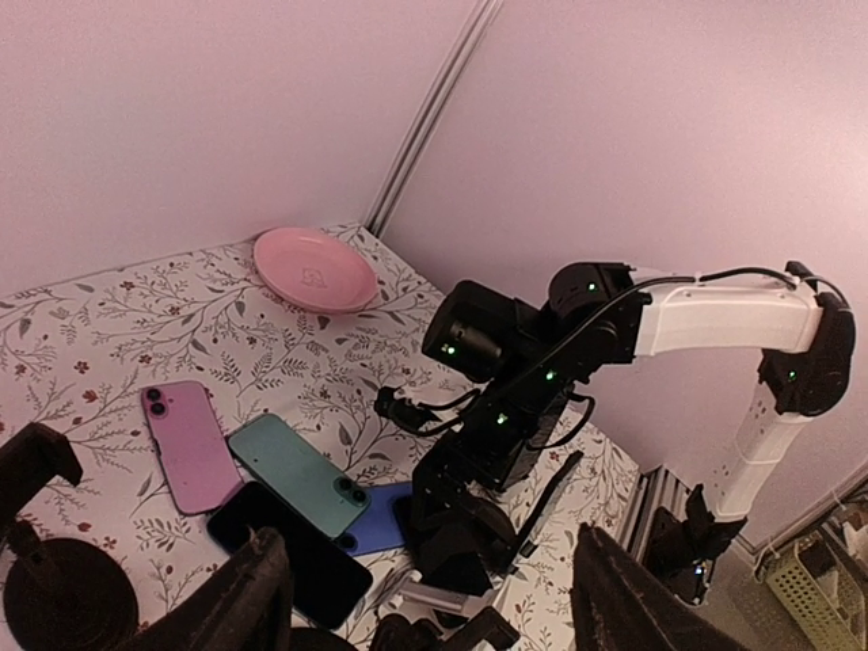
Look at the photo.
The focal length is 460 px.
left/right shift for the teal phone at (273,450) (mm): 157 to the left
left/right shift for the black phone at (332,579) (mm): 85 to the left
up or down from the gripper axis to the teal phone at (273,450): down
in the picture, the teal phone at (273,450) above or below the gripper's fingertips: above
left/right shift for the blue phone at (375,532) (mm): 54 to the left
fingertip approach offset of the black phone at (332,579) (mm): 160
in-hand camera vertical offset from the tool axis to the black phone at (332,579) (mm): 270 down
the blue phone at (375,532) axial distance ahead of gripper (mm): 226
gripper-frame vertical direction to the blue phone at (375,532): down
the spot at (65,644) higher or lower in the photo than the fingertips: lower
